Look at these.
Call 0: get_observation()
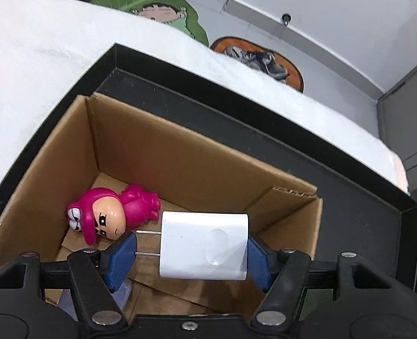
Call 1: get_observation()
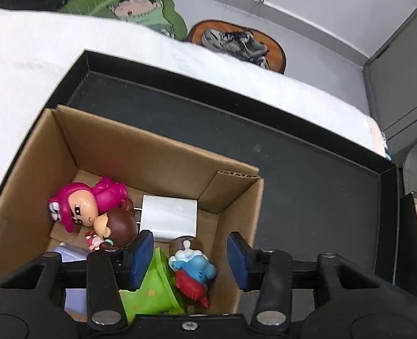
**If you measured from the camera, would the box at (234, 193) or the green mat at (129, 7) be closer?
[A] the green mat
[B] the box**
[B]

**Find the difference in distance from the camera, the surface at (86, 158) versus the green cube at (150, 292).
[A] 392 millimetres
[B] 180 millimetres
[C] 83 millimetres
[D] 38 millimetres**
[D]

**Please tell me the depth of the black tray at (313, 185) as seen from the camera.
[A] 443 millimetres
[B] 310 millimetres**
[B]

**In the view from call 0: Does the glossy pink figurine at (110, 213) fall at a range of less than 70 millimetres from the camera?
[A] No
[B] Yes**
[A]

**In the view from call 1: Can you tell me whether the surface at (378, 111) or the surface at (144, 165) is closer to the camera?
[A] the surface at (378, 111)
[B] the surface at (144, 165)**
[B]

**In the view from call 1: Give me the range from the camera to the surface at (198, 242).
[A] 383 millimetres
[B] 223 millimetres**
[B]

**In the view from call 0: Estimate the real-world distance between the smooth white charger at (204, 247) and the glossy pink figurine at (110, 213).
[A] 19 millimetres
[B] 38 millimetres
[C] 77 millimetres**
[C]

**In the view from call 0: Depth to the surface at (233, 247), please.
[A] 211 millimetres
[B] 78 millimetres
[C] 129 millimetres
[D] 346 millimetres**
[C]

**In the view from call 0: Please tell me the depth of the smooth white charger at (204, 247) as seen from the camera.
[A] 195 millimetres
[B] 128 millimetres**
[B]

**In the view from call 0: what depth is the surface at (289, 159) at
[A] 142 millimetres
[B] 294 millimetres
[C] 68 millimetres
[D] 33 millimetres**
[B]

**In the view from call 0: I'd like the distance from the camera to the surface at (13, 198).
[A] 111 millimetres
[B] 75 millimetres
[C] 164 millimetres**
[A]

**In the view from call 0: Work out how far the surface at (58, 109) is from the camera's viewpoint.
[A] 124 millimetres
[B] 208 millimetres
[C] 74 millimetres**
[B]

